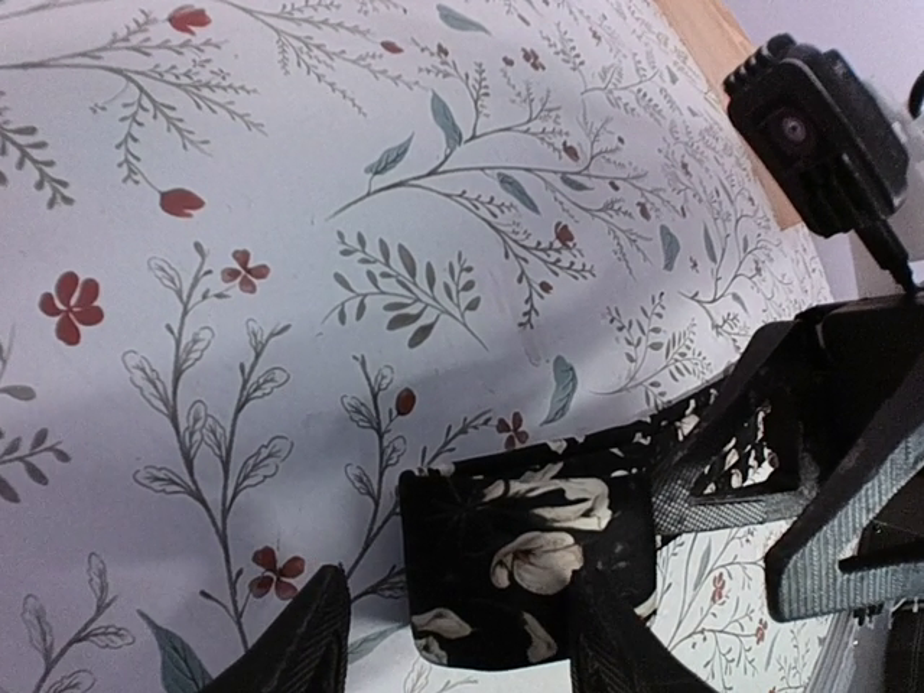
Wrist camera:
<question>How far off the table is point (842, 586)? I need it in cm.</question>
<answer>9.5 cm</answer>
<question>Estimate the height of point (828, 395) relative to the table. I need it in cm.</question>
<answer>8.0 cm</answer>
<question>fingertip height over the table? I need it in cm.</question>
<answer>3.2 cm</answer>
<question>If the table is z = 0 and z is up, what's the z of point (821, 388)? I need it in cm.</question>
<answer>7.8 cm</answer>
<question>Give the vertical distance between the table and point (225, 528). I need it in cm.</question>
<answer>0.0 cm</answer>
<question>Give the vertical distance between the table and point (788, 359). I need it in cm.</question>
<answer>7.3 cm</answer>
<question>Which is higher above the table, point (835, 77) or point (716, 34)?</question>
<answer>point (835, 77)</answer>
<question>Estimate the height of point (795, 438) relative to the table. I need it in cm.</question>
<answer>6.9 cm</answer>
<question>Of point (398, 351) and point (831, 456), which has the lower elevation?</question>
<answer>point (398, 351)</answer>
